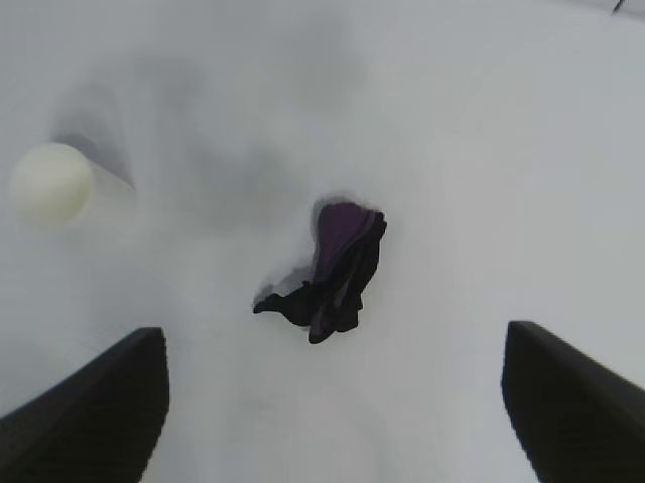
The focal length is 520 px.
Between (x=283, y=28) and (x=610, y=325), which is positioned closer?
(x=610, y=325)

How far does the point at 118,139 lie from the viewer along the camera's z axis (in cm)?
48.1

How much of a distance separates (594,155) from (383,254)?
7.19 inches

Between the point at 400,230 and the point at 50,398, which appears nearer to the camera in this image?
the point at 50,398

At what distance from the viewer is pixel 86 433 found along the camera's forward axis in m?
0.085

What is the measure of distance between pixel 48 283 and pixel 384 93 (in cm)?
34.6

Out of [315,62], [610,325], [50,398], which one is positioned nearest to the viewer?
[50,398]

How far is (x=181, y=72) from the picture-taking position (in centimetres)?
47.9

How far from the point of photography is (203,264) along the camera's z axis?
45.2cm

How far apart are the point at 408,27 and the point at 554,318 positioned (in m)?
0.269

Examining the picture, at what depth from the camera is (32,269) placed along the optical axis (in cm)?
47.8

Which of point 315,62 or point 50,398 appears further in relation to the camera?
point 315,62

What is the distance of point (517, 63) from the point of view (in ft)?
1.409

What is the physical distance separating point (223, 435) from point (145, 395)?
35.1 centimetres

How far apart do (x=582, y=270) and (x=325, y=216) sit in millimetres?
204

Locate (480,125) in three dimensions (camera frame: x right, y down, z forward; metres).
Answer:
(0.128, -0.087, 0.429)

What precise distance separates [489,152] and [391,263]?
0.397 ft

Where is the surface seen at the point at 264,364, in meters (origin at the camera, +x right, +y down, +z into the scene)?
(-0.051, 0.113, 0.431)

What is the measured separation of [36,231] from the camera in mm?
483

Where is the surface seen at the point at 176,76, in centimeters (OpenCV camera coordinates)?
(-13.7, -14.1, 47.9)

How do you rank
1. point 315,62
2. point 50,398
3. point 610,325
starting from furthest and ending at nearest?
point 315,62, point 610,325, point 50,398

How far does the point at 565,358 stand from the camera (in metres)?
0.098

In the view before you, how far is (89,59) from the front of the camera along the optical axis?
0.497 m
